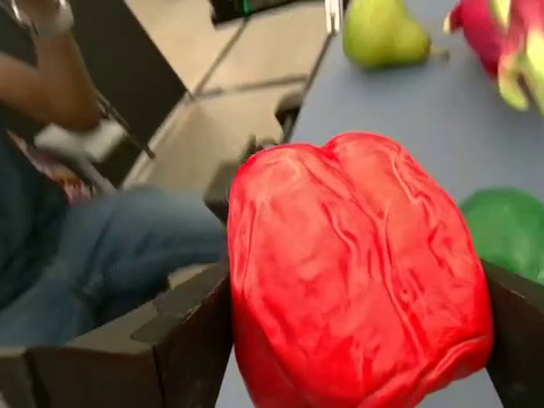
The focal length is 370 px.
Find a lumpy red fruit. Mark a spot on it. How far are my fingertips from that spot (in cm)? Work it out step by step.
Where the fingertips would meet: at (347, 268), depth ≈ 10.9 cm
Lumpy red fruit: at (357, 261), depth ≈ 8.6 cm
Forward = object depth - fingertip depth = 8.6 - 10.9 = -2.3 cm
Right of the fingertips ≈ 0.0 cm
Down from the fingertips ≈ -0.5 cm
Total distance = sqrt(forward^2 + right^2 + down^2) = sqrt((-2.3)^2 + 0.0^2 + (-0.5)^2) = 2.4 cm
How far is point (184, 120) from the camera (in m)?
2.31
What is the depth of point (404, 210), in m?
0.09
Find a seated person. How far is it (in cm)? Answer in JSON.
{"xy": [26, 227], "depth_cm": 66.1}
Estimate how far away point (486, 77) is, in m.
0.34
